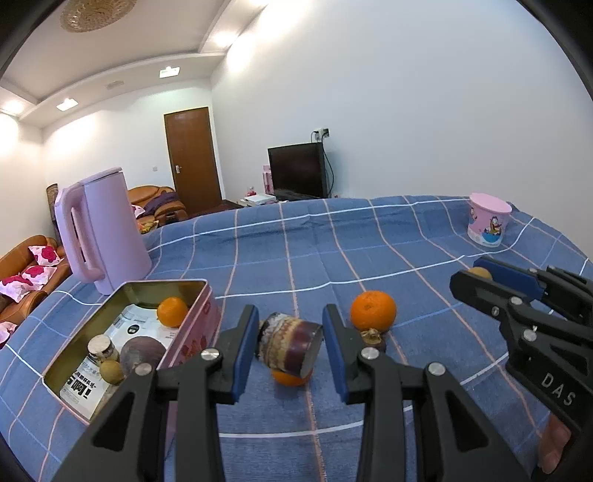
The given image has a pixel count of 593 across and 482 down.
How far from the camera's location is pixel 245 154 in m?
2.888

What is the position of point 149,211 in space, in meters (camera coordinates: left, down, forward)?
(2.041, -0.616, 2.809)

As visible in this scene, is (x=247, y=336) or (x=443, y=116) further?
(x=443, y=116)

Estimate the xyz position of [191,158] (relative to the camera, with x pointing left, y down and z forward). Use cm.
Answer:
(184.1, -177.2, 366.7)

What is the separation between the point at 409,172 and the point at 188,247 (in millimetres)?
1220

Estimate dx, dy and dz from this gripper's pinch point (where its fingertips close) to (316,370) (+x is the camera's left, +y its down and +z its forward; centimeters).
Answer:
(-2.2, 6.5, 4.3)

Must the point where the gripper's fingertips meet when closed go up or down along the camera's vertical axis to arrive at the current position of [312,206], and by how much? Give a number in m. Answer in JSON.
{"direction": "up", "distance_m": 0.125}

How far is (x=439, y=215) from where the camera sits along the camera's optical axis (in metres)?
0.397

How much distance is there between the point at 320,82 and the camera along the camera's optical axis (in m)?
1.368

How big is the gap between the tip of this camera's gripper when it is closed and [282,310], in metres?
0.126

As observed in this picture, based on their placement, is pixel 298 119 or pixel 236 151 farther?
pixel 236 151

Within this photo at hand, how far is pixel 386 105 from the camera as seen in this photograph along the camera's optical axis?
1.046 meters

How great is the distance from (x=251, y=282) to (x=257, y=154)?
2.654 meters

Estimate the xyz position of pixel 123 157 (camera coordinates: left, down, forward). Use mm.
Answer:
(2913, -1687, 2907)

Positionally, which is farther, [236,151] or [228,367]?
[236,151]

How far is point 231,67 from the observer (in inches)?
95.45

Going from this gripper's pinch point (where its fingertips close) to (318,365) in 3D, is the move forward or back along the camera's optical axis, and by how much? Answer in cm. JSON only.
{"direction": "forward", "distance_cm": 4.8}

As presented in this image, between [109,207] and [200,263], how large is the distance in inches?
7.72

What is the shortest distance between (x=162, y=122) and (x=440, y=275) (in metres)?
4.496

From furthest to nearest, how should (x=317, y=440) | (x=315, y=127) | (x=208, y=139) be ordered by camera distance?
(x=208, y=139)
(x=315, y=127)
(x=317, y=440)

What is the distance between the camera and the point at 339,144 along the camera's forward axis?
4.925 ft

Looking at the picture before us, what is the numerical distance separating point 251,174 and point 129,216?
2820mm

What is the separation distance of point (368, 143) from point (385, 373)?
1.511m

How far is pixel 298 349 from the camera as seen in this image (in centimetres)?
10.5

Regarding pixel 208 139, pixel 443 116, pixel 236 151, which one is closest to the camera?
pixel 443 116

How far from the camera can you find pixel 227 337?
0.089 m

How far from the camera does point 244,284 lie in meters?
0.308
